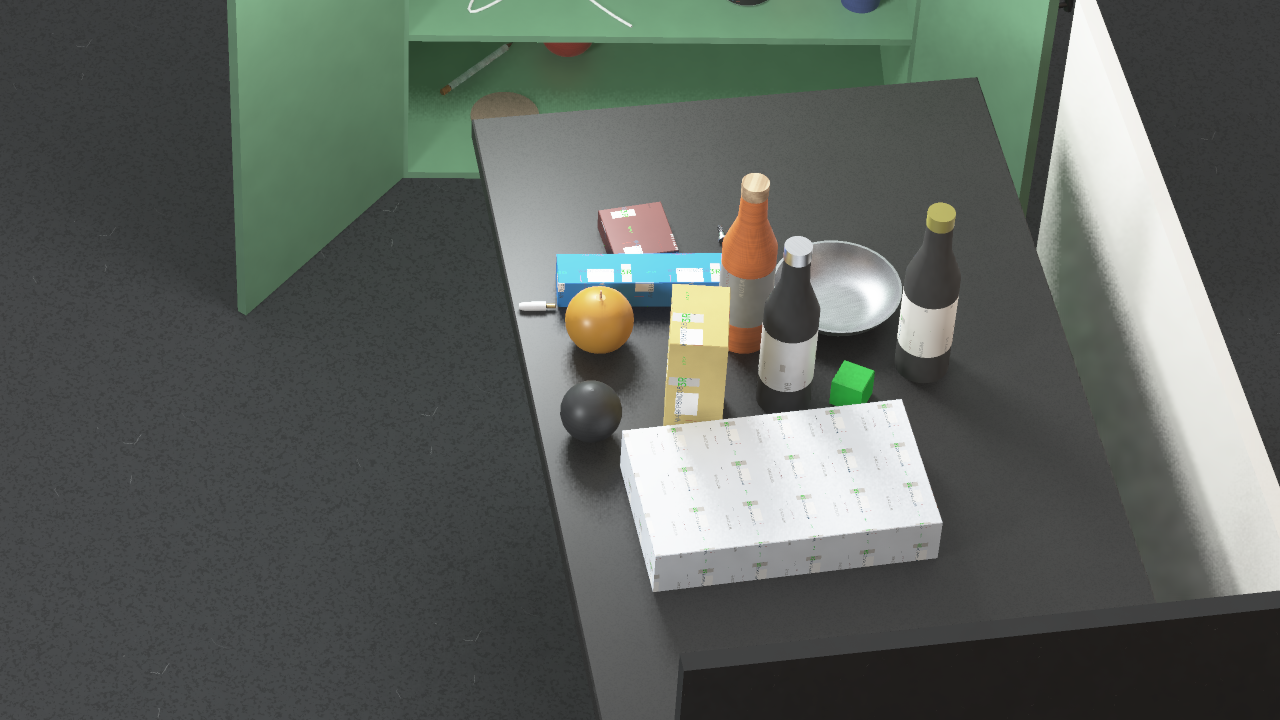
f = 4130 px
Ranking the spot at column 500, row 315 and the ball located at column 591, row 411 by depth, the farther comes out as the spot at column 500, row 315.
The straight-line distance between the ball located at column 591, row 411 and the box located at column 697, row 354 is 0.14m.
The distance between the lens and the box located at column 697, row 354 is 4.33m.
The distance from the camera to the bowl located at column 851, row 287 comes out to 4.62m.
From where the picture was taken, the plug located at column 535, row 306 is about 4.57m away.
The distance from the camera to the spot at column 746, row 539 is 4.28m.
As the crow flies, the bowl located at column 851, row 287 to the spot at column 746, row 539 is 0.45m.
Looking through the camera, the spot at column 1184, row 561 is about 4.60m away.
